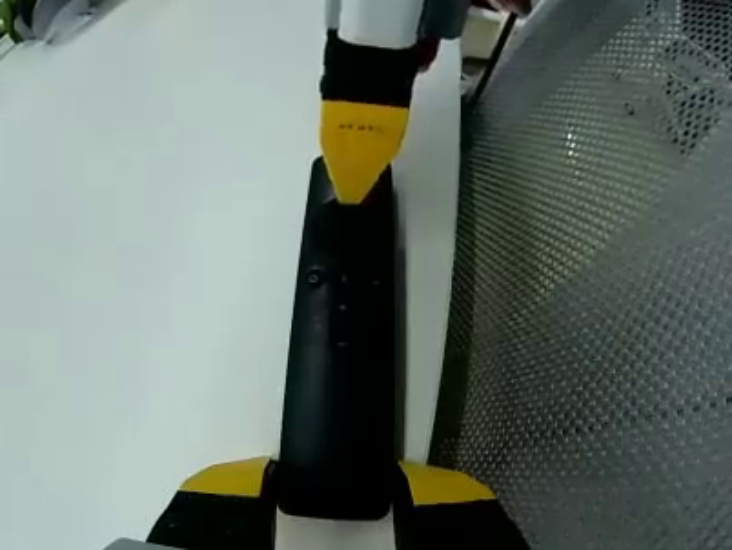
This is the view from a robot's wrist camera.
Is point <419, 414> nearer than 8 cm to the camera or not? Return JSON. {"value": false}
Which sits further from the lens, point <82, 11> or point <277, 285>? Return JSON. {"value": "point <82, 11>"}
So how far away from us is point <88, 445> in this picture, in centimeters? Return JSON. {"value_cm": 11.8}
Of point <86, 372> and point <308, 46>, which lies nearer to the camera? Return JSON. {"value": "point <86, 372>"}
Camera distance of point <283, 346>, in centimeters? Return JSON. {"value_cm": 14.5}
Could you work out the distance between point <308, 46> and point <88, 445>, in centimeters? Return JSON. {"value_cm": 28.7}
